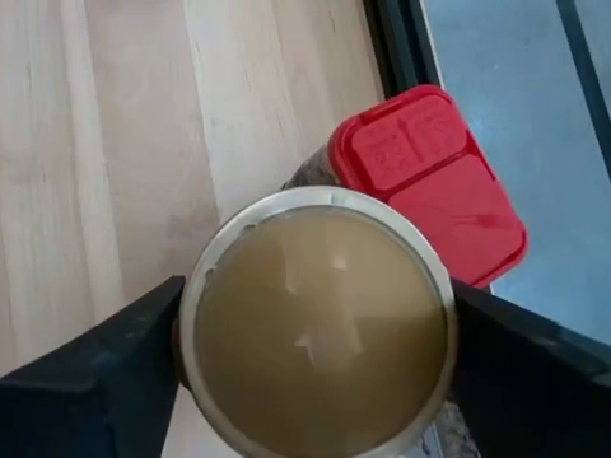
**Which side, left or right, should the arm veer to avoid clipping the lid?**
right

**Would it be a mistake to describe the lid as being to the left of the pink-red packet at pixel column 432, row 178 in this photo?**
no

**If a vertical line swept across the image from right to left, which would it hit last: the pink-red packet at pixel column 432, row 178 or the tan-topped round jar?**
the tan-topped round jar

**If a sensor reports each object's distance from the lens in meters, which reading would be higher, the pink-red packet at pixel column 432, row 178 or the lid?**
the pink-red packet

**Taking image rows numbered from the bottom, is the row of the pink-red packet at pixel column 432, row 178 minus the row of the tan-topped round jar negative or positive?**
positive

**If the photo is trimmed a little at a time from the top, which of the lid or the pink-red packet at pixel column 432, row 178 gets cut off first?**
the pink-red packet

